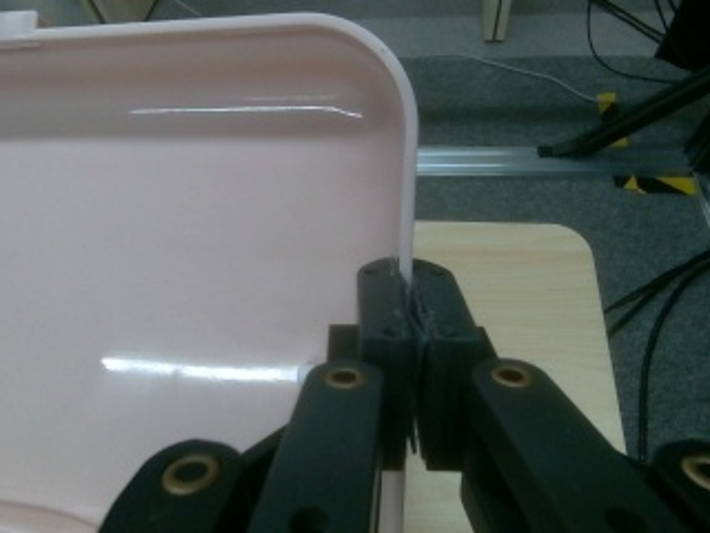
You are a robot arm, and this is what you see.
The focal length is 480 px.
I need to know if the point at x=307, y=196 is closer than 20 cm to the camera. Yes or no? Yes.
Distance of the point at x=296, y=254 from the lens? 17.4 cm.
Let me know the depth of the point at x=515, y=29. 137.5 cm.
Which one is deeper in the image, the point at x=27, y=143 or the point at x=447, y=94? The point at x=447, y=94.
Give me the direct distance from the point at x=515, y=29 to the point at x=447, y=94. 33.2 cm.
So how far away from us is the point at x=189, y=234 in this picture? 18.2 cm.
